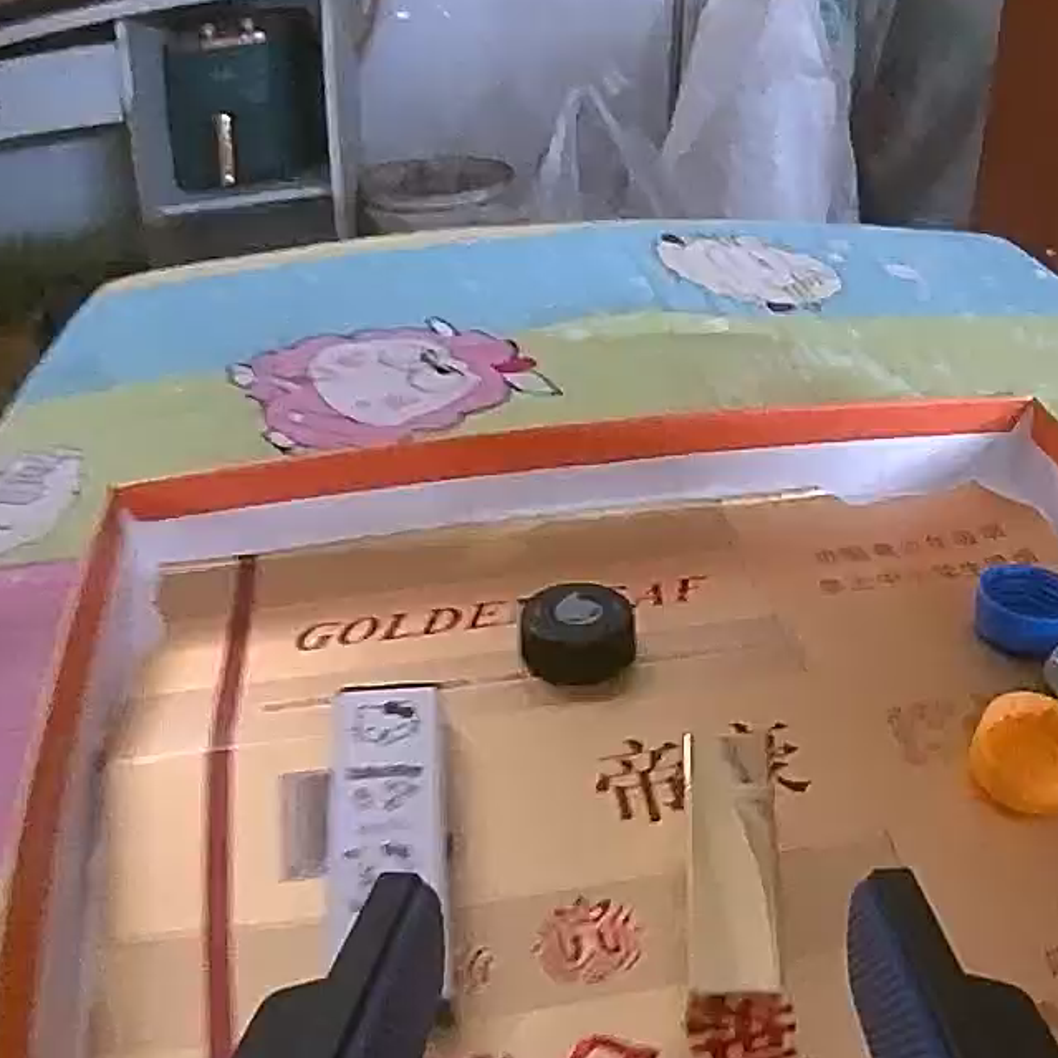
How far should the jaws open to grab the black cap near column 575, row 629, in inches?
1.1

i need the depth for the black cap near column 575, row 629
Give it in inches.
9.7

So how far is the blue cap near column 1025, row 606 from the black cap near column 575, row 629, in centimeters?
12.2

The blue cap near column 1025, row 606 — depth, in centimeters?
26.5

